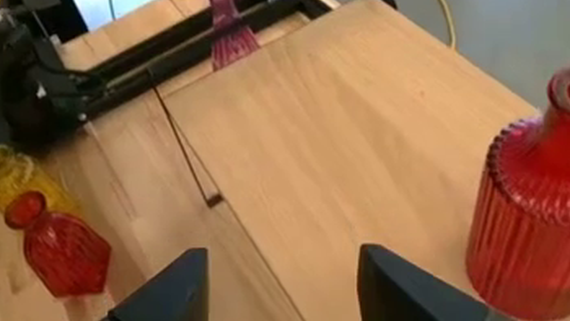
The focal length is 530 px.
how far away is the red vase at <564, 194> from the camera in this shot
[A] 20.5 centimeters
[B] 32.1 centimeters
[C] 50.1 centimeters
A
how far away is the point at <101, 48> from the camera in this shot
[A] 72.7 centimeters
[B] 109.4 centimeters
[C] 32.2 centimeters
[D] 48.4 centimeters
A
how far away is the point at <7, 105> from the camera in this shot
[A] 23.9 centimeters
[B] 56.0 centimeters
[C] 36.6 centimeters
B
how far away is the point at <162, 230> from the camera in this shot
[A] 26.0 centimeters
[B] 51.4 centimeters
B
